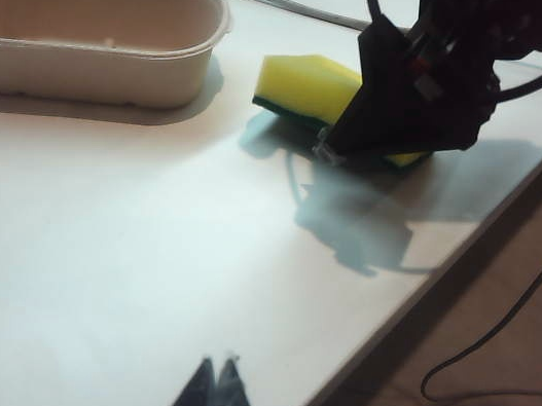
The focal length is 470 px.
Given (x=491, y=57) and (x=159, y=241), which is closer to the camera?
(x=491, y=57)

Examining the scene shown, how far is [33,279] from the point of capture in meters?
0.213

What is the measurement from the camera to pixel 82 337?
195 millimetres

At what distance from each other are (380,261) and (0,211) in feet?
0.639

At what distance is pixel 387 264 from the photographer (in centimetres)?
23.4

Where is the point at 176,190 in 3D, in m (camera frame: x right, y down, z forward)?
(-0.053, -0.007, 0.259)

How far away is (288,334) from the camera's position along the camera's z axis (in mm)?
203

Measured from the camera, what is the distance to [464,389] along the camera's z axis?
83.5 cm

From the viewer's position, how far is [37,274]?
0.214 metres

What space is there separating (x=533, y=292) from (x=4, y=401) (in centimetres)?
103.8

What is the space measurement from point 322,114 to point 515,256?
953mm

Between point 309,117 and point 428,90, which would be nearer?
point 428,90

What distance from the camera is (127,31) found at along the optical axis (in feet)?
1.150

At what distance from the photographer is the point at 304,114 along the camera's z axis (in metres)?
0.278

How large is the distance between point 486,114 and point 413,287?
8.7 cm

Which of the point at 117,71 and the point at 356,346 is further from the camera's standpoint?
the point at 117,71

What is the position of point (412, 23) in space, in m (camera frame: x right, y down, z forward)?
(0.132, -0.168, 0.435)

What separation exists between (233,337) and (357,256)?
76mm

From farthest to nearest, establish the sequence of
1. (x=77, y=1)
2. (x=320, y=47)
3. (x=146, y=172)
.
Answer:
(x=320, y=47) → (x=77, y=1) → (x=146, y=172)

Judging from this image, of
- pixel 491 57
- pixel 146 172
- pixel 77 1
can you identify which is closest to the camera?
pixel 491 57

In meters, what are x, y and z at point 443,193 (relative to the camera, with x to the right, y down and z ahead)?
(0.101, -0.005, 0.274)

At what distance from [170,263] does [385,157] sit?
0.143 metres

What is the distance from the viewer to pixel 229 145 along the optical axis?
11.43 inches
